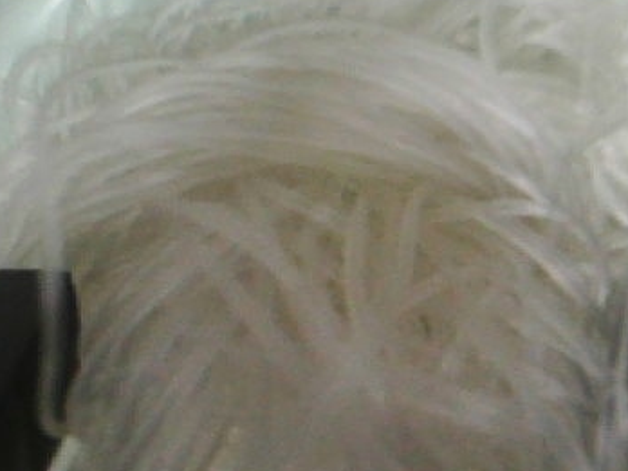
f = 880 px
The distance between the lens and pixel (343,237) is 0.111 metres.
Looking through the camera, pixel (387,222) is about 0.112 metres away.
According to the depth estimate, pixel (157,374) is 0.104 metres from the camera.
